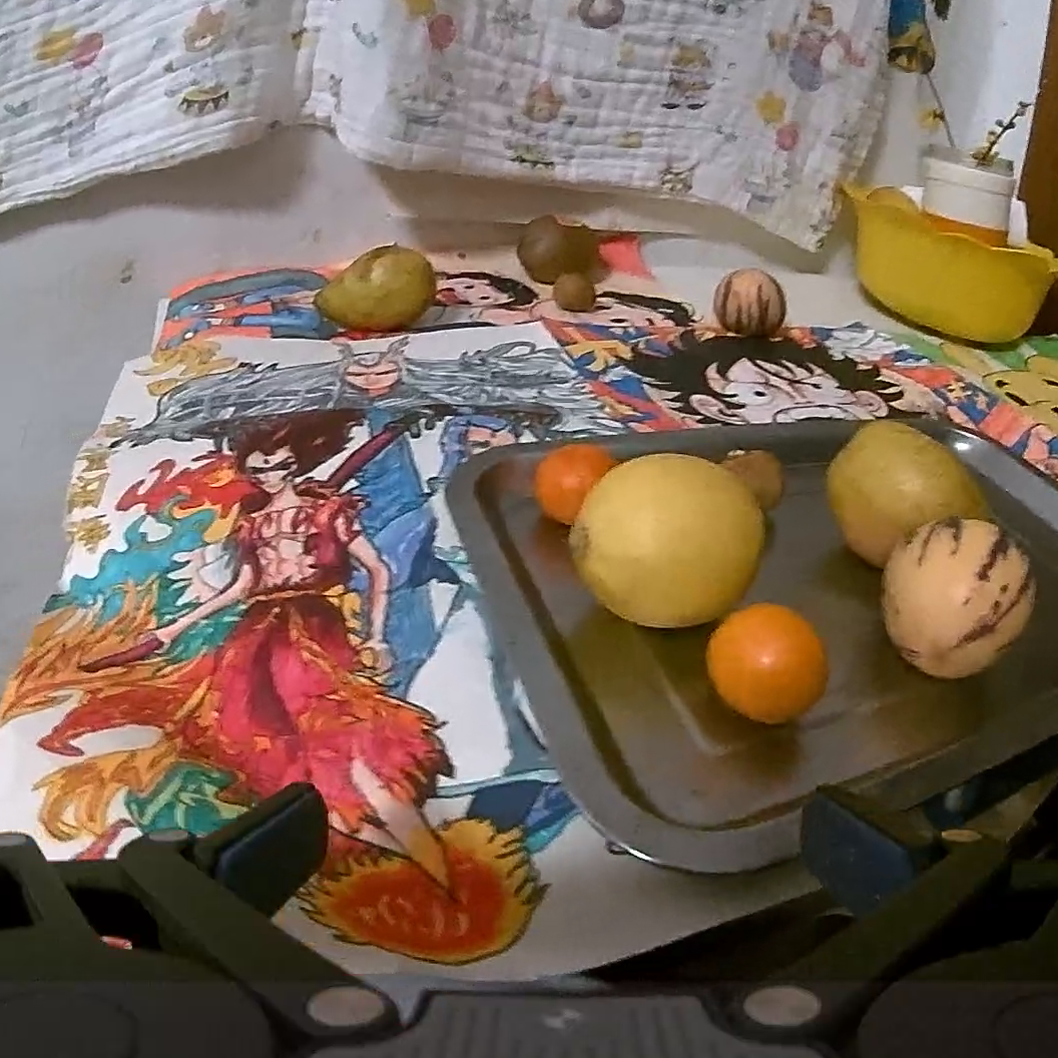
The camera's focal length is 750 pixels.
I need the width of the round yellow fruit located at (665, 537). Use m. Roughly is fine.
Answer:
About 0.06m across.
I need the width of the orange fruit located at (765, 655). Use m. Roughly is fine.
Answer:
About 0.03m across.
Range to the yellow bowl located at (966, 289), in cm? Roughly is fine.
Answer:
It's roughly 49cm from the lens.
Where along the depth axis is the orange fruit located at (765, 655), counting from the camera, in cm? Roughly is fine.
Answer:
It's roughly 20cm from the lens.
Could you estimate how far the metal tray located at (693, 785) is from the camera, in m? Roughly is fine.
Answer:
0.20m.
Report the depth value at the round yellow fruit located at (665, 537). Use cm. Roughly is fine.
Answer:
I'd estimate 21cm.
